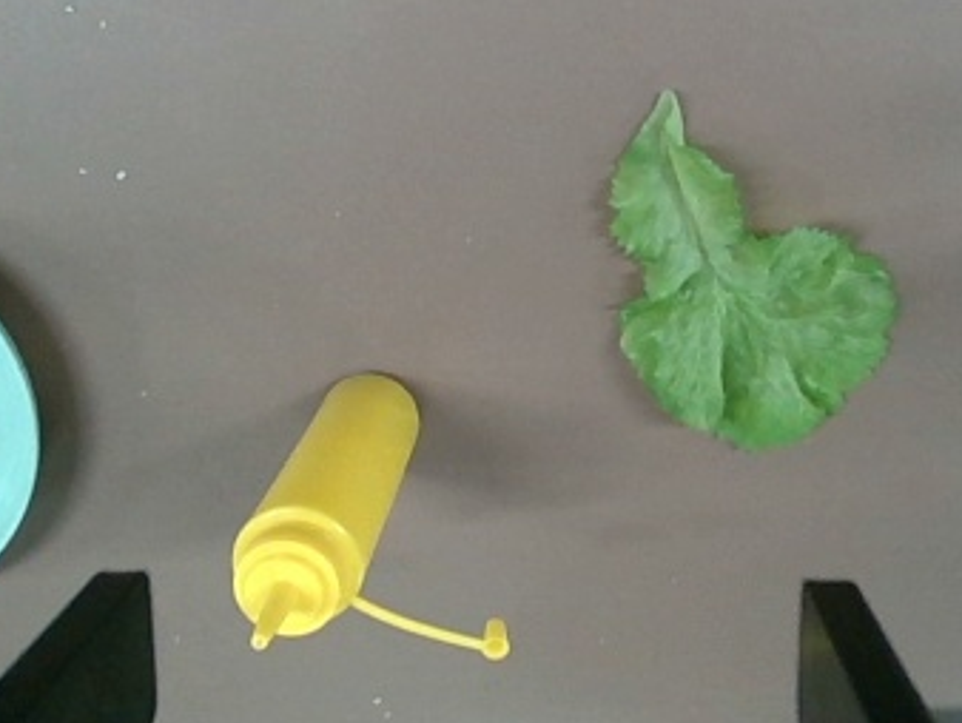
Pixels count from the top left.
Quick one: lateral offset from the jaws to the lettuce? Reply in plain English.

Roughly 9.9 centimeters right for the lettuce.

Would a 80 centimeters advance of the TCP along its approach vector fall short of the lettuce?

nope

